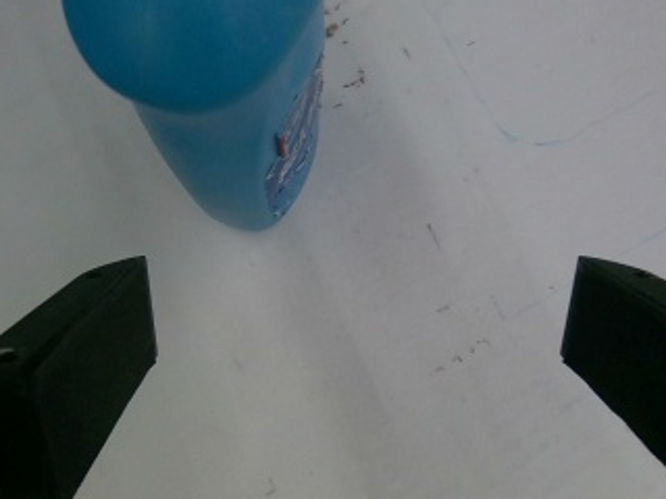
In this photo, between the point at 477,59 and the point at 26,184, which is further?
the point at 477,59

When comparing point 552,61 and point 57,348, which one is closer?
point 57,348

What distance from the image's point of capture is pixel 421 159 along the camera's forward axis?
0.834 feet

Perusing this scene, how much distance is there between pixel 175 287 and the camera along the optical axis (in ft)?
0.770

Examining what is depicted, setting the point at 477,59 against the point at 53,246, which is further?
the point at 477,59

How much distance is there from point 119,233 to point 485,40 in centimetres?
23.4

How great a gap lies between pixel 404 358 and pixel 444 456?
54 millimetres

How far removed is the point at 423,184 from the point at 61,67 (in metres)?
0.210

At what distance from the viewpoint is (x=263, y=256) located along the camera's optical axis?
240 mm

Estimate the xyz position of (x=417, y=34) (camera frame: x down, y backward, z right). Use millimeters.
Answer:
(-125, -263, 49)

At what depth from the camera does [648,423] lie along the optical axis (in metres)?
0.078

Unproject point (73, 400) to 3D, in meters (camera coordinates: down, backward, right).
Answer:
(0.022, -0.066, -0.038)

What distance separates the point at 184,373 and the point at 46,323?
174mm

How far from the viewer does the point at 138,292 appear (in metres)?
0.086

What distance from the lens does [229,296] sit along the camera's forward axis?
0.776 feet

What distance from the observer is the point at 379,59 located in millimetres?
259

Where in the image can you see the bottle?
(221, 102)

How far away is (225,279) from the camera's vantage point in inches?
9.34
